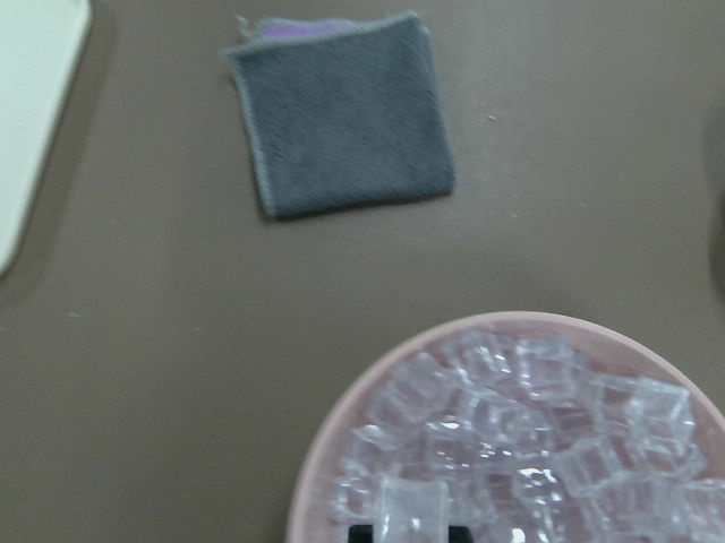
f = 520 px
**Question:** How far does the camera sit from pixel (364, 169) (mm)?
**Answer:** Around 328 millimetres.

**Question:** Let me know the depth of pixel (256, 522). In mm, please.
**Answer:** Maybe 295 millimetres.

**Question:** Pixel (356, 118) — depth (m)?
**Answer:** 0.336 metres.

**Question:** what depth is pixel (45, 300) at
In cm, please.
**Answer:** Close to 31.5 centimetres.

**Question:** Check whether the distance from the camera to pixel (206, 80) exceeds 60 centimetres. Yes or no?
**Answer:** No

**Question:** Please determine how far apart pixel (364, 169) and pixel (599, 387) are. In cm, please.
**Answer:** Around 18.2 centimetres, point to point.

